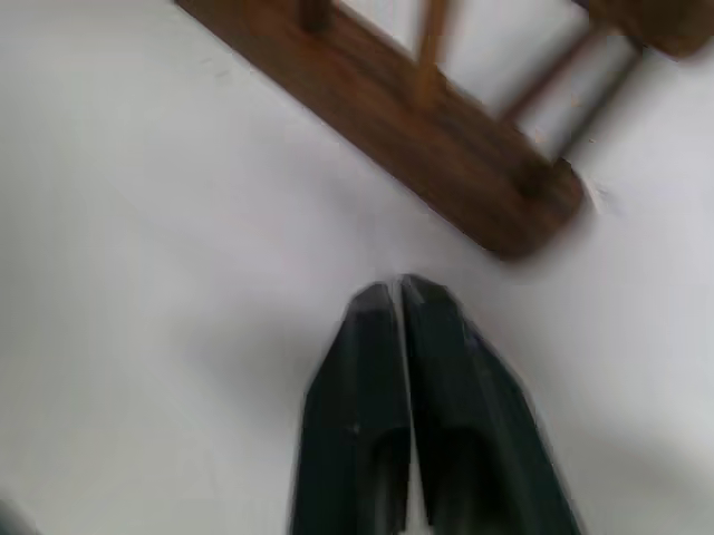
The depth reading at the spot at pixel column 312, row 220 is 4 inches.
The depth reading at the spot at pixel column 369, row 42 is 5 inches.
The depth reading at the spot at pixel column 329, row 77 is 5 inches.
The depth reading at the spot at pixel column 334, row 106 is 5 inches.
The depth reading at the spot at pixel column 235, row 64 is 5 inches.
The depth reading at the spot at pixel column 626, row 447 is 4 inches.
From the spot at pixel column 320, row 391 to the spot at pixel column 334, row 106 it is 3 inches.
